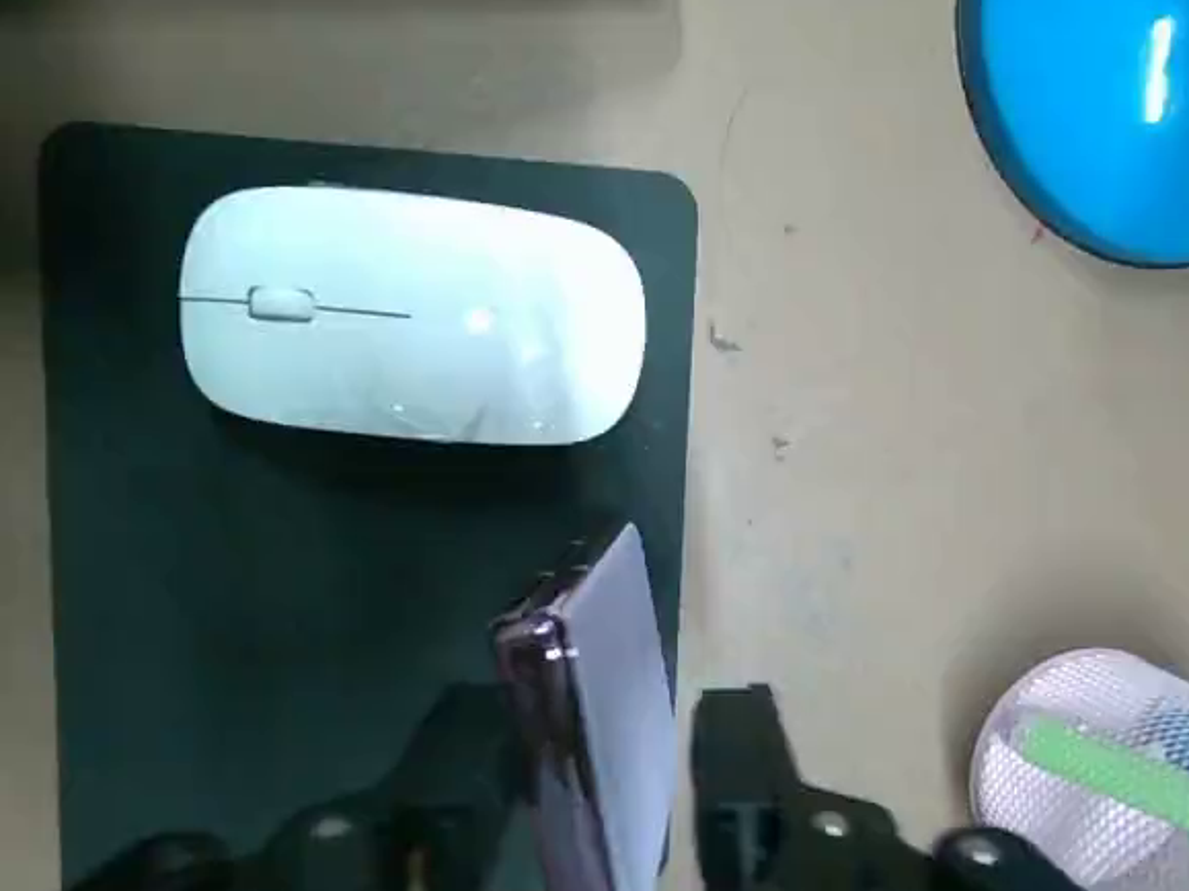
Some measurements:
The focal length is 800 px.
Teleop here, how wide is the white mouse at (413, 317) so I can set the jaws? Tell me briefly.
Roughly 5.7 cm.

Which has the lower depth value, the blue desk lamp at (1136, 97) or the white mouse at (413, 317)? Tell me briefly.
Should be the white mouse.

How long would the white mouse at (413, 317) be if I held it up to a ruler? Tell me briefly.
Looks like 11.0 cm.

